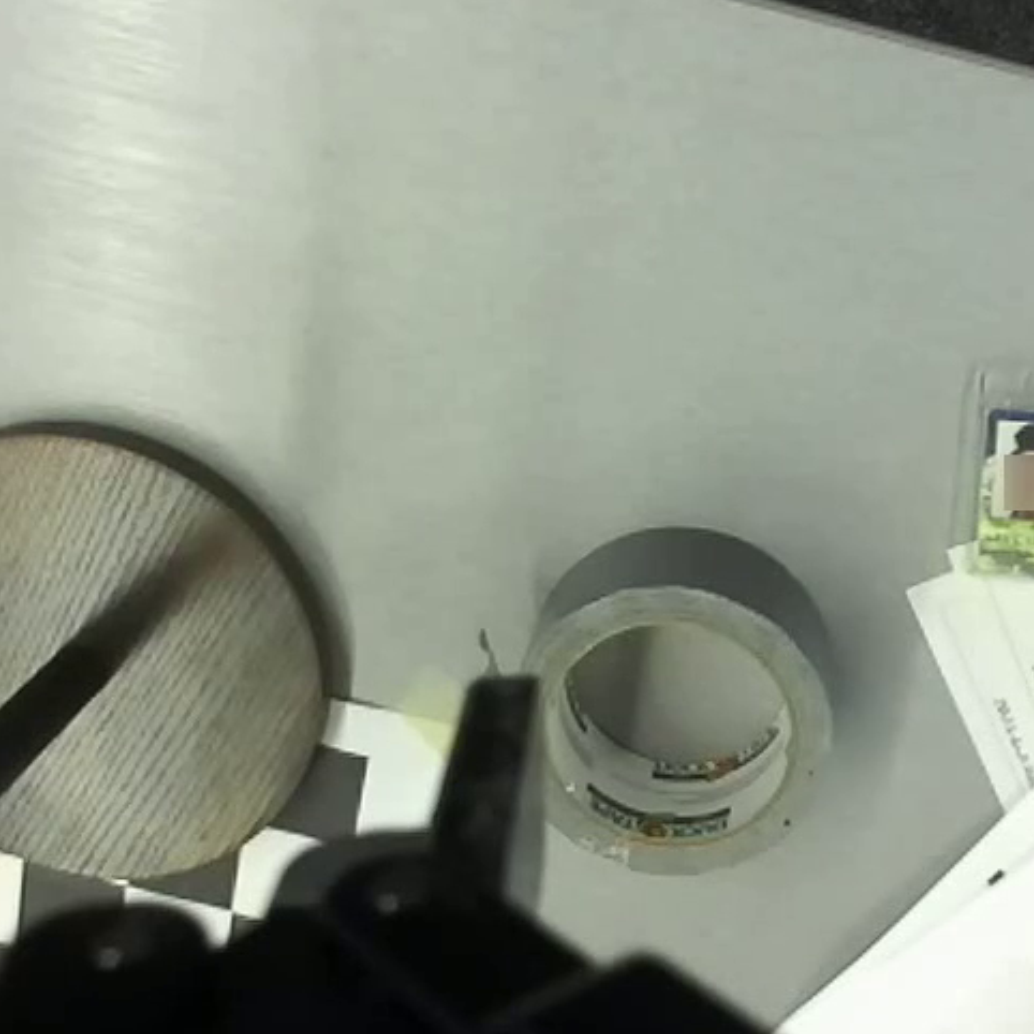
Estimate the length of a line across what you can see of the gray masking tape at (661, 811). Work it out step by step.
Real size ≈ 11.3 cm
Edges: (661, 528), (702, 871)
Size in the image = √((702 − 661)² + (871 − 528)²) = 345 px
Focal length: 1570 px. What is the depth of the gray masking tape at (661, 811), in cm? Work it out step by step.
Distance from the camera = focal length × real size / size in the image = 1570 × 11.3 / 345 = 51.4 cm
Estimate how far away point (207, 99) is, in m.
0.485
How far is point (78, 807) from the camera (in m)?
0.567
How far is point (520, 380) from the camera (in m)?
0.510
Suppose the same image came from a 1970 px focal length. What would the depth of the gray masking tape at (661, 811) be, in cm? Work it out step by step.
Distance from the camera = focal length × real size / size in the image = 1970 × 11.3 / 345 = 64.5 cm
